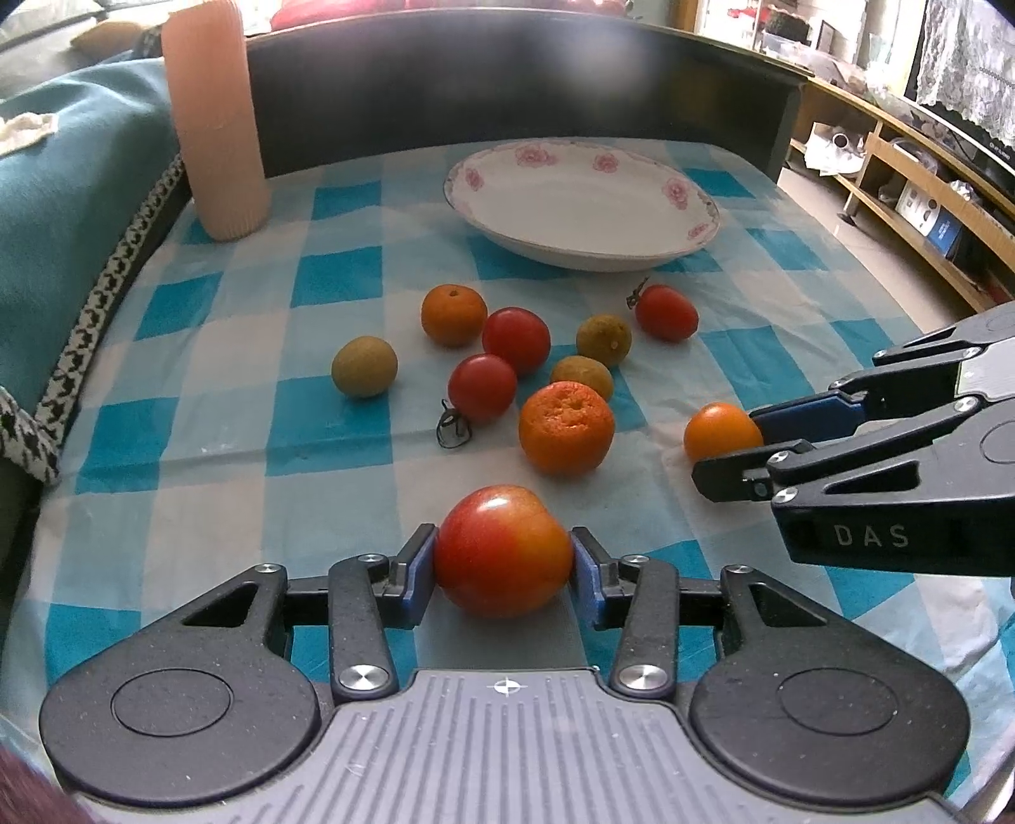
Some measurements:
The red-and-yellow apple width?
A) 3.7 centimetres
B) 2.0 centimetres
Answer:
A
Need depth of the red-and-yellow apple from the camera.
A) 6.8 centimetres
B) 11.9 centimetres
Answer:
B
Give the depth of the tall pink cylinder relative to the camera.
A) 10.8 centimetres
B) 5.5 centimetres
C) 21.2 centimetres
Answer:
C
